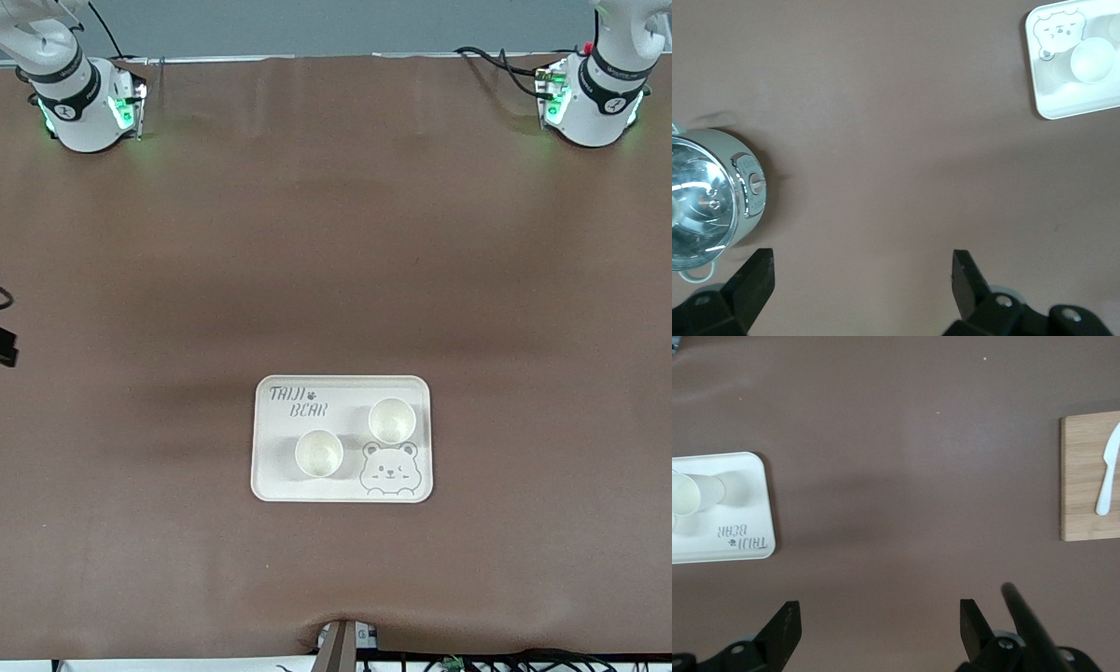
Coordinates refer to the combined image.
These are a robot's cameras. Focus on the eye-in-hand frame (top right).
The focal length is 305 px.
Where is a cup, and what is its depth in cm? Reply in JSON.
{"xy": [1093, 61], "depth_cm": 52.7}
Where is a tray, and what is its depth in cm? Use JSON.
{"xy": [1067, 104], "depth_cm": 60.9}
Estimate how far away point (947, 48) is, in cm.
60.6
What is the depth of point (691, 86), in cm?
62.8
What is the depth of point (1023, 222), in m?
0.644
